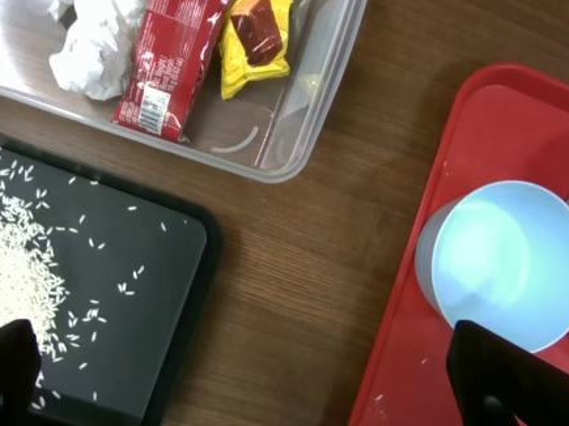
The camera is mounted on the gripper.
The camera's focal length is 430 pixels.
The gripper needs to line up with the red tray at 535,131; what side-to-side move does that take?
a. 23cm to the right
b. 23cm to the left
-> a
My fingers vs the red wrapper at 186,9: how far apart, left to right?
a. 4cm to the right
b. 4cm to the left
-> b
The black tray at 143,343 on the left side of the tool?
a. Yes
b. No
-> a
In the gripper's own frame, what is the left/right and up/down move toward the yellow wrapper at 255,32?
a. 1cm to the right / 4cm down
b. 1cm to the right / 4cm up
-> b
How far must the jaws travel forward to reach the level of the black tray at 143,343?
a. 15cm
b. 10cm
-> a
if the hand moves 10cm straight ahead, does it still fall short of the red wrapper at 186,9
a. Yes
b. No
-> a
How far is the red wrapper at 186,9 displaced vertically from the end effector's aim, in the end effector frame?
a. 6cm down
b. 6cm up
-> b
How far in front of the end effector tip, along its axis, is the red tray at 535,131?
a. 49cm
b. 26cm
-> b
